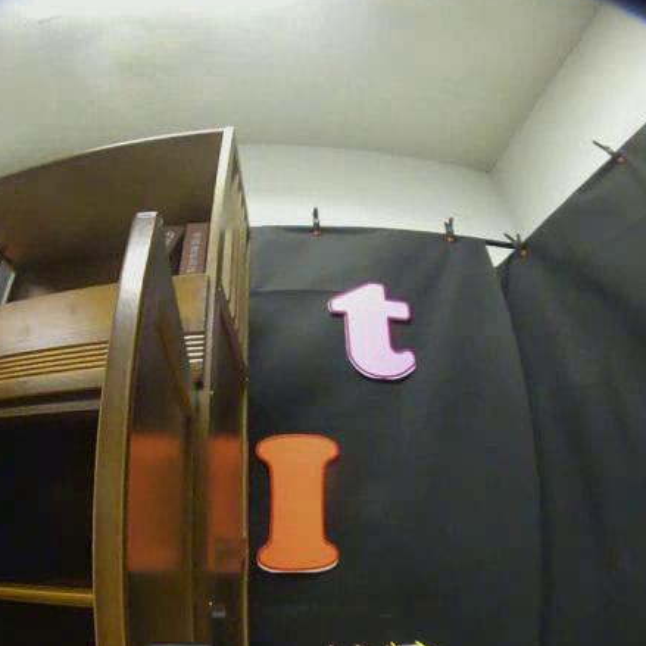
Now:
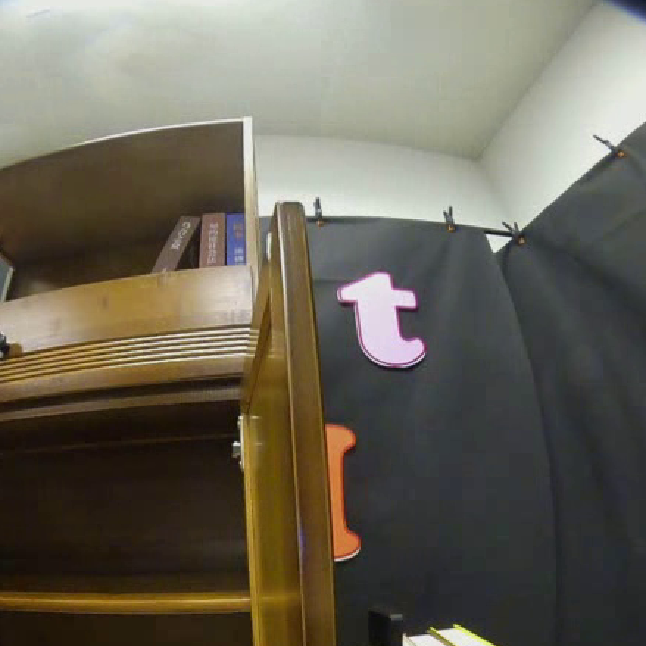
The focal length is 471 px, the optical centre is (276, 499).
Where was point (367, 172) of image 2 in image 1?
[377, 185]
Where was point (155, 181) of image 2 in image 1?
[145, 190]
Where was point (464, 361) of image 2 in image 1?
[455, 374]
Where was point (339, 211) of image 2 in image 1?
[337, 221]
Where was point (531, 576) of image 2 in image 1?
[516, 595]
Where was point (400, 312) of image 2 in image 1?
[392, 324]
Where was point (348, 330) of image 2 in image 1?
[336, 341]
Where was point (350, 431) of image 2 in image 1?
[333, 443]
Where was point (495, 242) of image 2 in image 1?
[496, 253]
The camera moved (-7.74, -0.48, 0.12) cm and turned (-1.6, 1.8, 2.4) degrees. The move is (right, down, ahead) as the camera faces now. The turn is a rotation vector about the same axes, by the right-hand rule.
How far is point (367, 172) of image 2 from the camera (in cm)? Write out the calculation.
Match in image 1: (377, 185)
Lens distortion: too large to triangulate
Depth: about 168.1 cm
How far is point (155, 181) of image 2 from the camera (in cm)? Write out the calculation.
Match in image 1: (145, 190)
Lens distortion: too large to triangulate
Depth: about 70.1 cm
